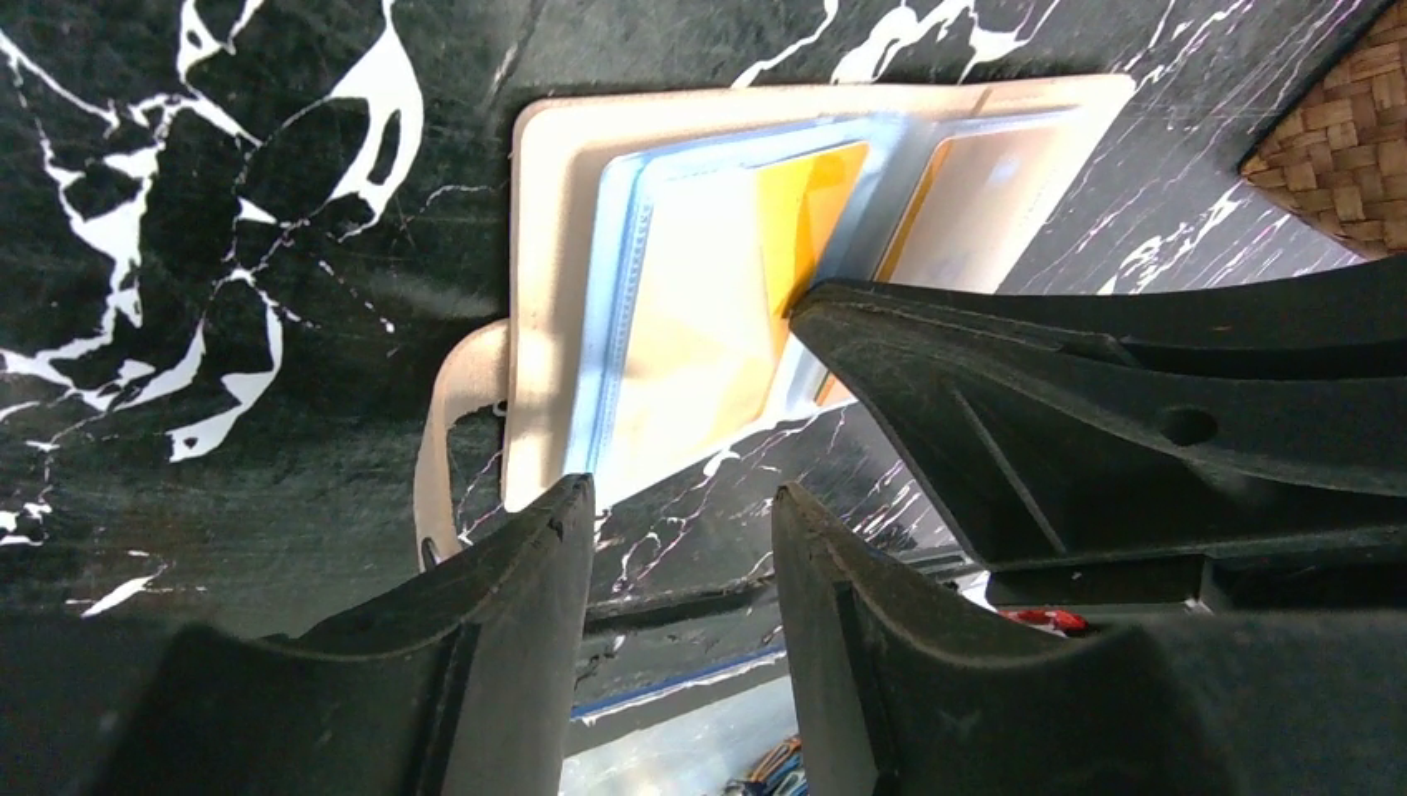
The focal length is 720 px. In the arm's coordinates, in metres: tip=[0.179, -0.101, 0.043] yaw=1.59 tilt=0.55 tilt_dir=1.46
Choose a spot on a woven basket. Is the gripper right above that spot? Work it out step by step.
Woven basket: pixel (1326, 166)
Where the gripper would land: (625, 410)
Error right in the picture ~ 0.273 m
Error up in the picture ~ -0.023 m (as if seen from straight overhead; perspective puts the point's pixel above the landing spot)
Picture right, in the arm's axes = (cos(yaw), sin(yaw)) = (cos(1.59), sin(1.59)) = (-0.019, 1.000)
Picture up, in the arm's axes = (-sin(yaw), cos(yaw)) = (-1.000, -0.019)
Move = error right * picture right + error up * picture up = 0.273 * (-0.019, 1.000) + (-0.023) * (-1.000, -0.019) = (0.018, 0.273) m
Goal = tip + move = (0.179, -0.101) + (0.018, 0.273) = (0.197, 0.172) m
Length of the move = sqrt(0.018**2 + 0.273**2) = 0.274 m
Lined up (within 0.02 m)? 0.274 >= 0.02, so no
